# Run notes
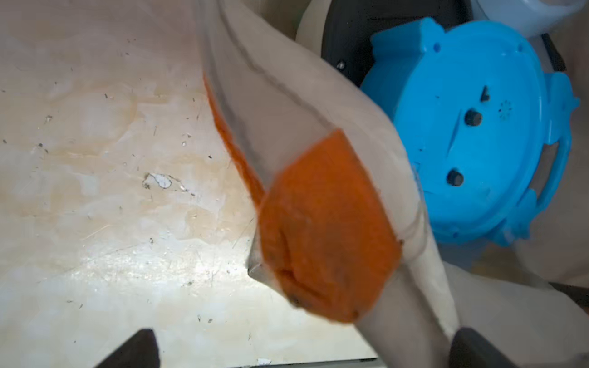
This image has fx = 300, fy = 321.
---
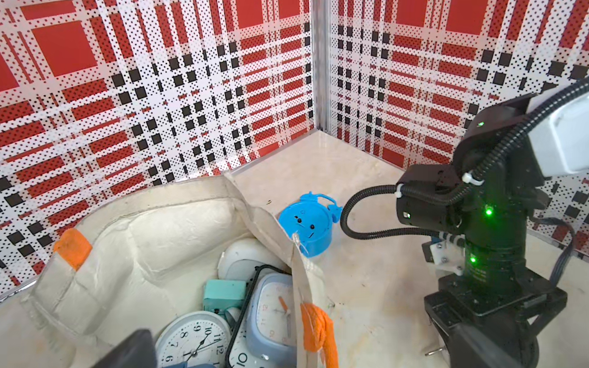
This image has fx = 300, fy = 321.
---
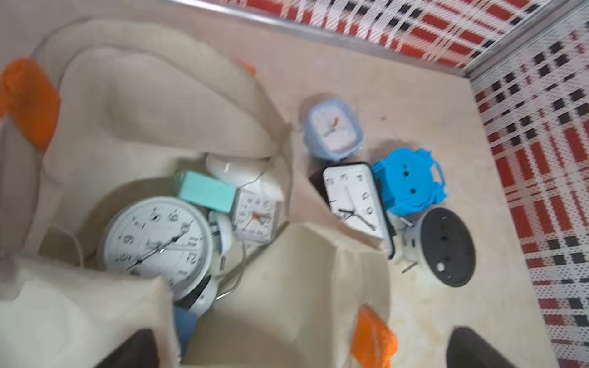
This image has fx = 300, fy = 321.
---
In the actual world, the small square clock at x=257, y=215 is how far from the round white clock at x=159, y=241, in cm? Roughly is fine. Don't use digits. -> eleven centimetres
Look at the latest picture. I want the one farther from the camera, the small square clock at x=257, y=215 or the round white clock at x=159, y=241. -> the small square clock
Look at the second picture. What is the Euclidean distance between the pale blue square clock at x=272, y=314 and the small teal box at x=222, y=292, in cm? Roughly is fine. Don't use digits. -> twelve centimetres
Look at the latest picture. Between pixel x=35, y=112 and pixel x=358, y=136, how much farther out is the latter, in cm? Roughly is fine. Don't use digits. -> thirty-three centimetres
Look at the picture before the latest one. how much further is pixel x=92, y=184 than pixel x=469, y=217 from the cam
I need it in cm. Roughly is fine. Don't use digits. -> thirty-two centimetres
